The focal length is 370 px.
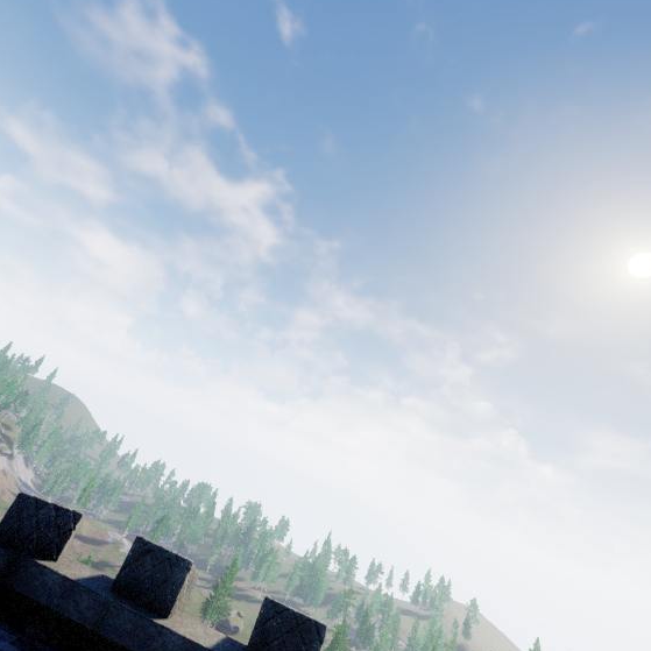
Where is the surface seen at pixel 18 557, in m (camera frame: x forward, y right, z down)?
(7.34, -6.23, 4.69)

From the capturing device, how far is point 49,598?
7.10 metres

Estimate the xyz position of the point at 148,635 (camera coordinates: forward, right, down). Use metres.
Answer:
(6.97, -3.37, 5.86)

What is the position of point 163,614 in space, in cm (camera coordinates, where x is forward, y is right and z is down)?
(736, -326, 577)

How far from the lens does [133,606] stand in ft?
23.9

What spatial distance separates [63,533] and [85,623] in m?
1.79

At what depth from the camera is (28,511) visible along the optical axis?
25.1 ft

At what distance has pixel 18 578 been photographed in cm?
720

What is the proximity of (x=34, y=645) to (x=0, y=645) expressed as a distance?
0.59 meters

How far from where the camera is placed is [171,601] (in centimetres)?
745

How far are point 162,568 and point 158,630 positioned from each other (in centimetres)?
101

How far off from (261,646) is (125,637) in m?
2.57

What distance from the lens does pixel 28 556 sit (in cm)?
740

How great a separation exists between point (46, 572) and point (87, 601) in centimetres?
106

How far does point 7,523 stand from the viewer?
7.46 m

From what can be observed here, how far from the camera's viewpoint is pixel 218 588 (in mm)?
72459

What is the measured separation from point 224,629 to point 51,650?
94.7m

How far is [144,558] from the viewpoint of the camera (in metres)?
7.71
